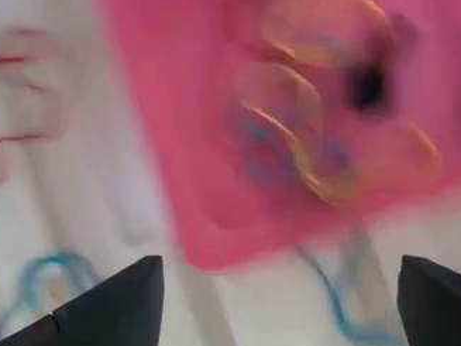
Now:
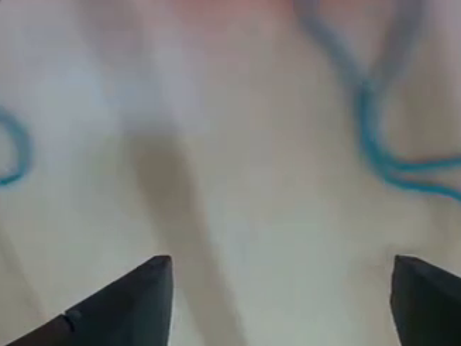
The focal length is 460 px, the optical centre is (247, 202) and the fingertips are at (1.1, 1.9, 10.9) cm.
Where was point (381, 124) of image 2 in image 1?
[346, 304]
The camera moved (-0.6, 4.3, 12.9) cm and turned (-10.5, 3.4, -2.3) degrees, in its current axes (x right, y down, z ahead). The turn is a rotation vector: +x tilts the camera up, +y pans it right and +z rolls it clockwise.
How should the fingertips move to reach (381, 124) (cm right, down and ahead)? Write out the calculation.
In image 1: (346, 304)
Lens distortion: small
Corrected for the turn = (346, 304) rotated by (10.5, -3.4, 2.3) degrees = (313, 221)
Parallax in y = 221 - 124 = 97 px
Pixels from centre = 221 - 202 = 19 px
Depth = (focal length × move down - pixels from centre × move ahead) / parallax = (460 × 4.3 - 19 × 12.9) / 97 = (1978 - 245.1) / 97 = 1732.9 / 97 = 17.9 cm
Right of the camera = (x - centre x) × depth / focal length = (381 - 247) × 17.9 / 460 = 5.2 cm
Down from the camera = (y - centre y) × depth / focal length = (124 - 202) × 17.9 / 460 = -3.0 cm
From the fingertips = (right, down, depth) - fingertips = (5.2, -3.0, 17.9) - (1.1, 1.9, 10.9) = (4.1, -4.9, 7.0) cm
Would closing now pinch that exact spot? no
